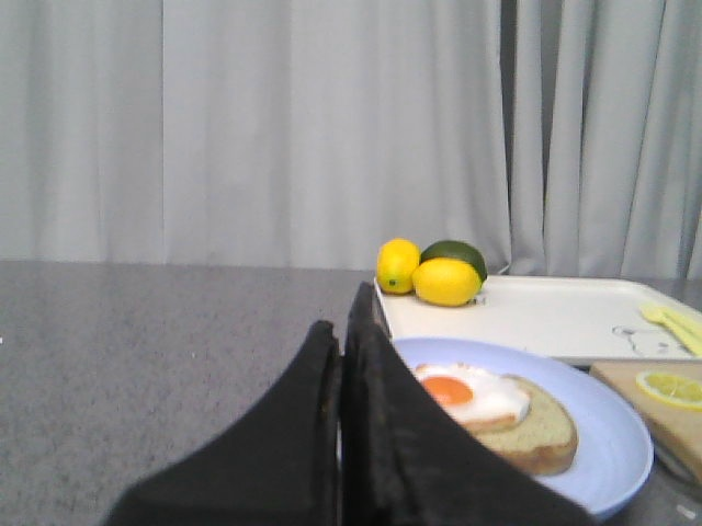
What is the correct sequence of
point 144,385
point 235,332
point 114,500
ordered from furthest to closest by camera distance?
point 235,332, point 144,385, point 114,500

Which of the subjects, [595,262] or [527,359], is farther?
[595,262]

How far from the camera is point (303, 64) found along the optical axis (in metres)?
0.760

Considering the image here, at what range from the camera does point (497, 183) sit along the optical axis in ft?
2.605

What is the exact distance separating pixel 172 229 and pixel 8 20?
0.347 metres

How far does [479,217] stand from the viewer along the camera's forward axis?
82.0cm

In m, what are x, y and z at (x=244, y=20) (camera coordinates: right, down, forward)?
(-0.148, -0.300, 0.743)

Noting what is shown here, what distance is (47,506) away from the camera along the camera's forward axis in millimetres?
303

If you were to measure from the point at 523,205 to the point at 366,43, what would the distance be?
0.333m

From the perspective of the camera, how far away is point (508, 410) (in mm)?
362

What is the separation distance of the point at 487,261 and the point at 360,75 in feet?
1.133

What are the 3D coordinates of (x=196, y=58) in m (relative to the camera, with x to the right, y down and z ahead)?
(-0.213, -0.248, 0.744)

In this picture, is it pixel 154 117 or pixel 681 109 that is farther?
pixel 681 109

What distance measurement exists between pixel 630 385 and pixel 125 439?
38.9 cm

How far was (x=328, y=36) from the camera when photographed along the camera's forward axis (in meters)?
0.756

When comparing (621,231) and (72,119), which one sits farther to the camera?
(621,231)

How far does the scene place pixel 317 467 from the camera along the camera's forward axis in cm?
6.7

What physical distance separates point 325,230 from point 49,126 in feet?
1.348

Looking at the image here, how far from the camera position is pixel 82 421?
1.276ft

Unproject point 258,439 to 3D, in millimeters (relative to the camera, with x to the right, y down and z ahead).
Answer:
(-12, 26, 71)

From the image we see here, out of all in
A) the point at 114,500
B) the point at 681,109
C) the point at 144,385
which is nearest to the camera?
the point at 114,500

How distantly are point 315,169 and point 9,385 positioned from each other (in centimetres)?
47.3

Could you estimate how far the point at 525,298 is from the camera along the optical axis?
0.710 meters
